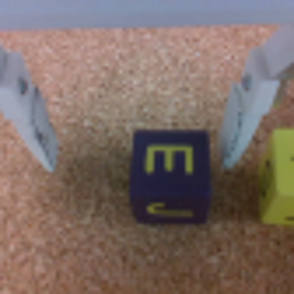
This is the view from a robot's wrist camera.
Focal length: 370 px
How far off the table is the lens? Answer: approx. 18 centimetres
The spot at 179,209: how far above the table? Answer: approx. 2 centimetres
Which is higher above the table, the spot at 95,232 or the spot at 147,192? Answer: the spot at 147,192
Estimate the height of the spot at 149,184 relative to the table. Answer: approx. 3 centimetres
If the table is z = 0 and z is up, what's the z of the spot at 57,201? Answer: approx. 0 centimetres
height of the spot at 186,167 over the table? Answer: approx. 3 centimetres
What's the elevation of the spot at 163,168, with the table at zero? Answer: approx. 3 centimetres
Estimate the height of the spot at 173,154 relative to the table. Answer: approx. 3 centimetres
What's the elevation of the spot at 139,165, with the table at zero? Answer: approx. 3 centimetres
